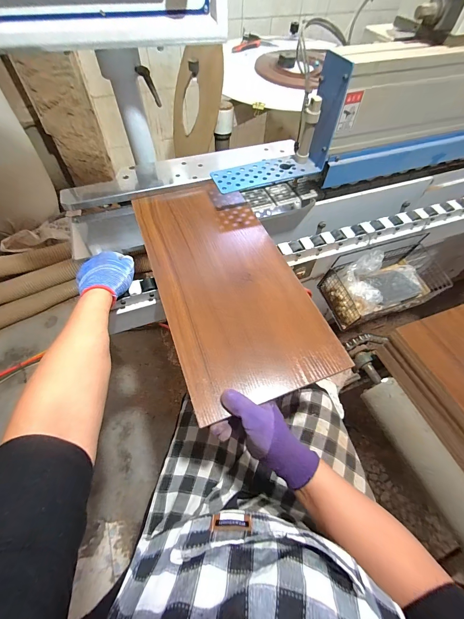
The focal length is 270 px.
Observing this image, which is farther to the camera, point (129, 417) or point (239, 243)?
point (129, 417)

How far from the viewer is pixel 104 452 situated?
114.1cm

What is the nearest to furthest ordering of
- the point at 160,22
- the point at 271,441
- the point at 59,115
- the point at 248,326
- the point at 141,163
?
1. the point at 271,441
2. the point at 248,326
3. the point at 160,22
4. the point at 141,163
5. the point at 59,115

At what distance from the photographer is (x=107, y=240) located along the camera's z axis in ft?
2.84

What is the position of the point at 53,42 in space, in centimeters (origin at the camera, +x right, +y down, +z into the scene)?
(-32.7, -48.9, 49.5)

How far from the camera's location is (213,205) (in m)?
0.59

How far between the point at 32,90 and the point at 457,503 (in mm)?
2305

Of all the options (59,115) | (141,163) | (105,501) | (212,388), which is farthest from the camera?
(59,115)

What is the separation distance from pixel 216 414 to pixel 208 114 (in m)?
1.07

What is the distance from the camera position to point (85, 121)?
1.59 meters

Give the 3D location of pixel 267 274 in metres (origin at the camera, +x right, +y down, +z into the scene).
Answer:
(0.063, -0.062, 0.483)

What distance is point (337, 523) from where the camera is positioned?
31.8cm

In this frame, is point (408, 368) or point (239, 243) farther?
point (408, 368)

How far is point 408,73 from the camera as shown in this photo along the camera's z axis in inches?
20.31

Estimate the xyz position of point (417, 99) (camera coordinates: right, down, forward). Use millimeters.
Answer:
(403, -456, 586)

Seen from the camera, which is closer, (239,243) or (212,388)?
(212,388)

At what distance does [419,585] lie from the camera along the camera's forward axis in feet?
0.93

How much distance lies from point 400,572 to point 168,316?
1.360ft

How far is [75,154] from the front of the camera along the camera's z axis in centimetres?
170.1

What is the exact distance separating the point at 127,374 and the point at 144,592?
1193mm

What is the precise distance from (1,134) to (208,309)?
5.198 ft

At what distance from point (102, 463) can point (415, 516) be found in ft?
4.26

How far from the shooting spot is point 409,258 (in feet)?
3.31
